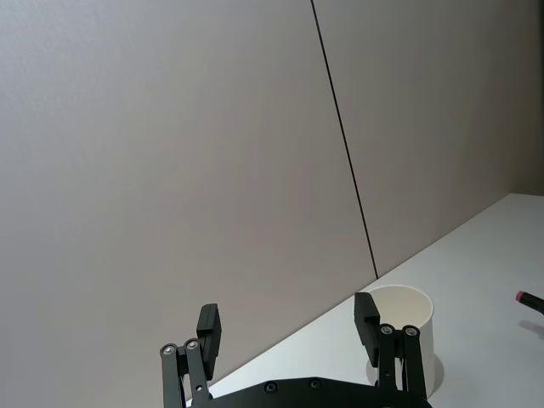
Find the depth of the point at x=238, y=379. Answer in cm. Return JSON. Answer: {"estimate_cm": 49.5}
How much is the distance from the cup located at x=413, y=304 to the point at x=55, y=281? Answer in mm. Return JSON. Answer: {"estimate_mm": 418}
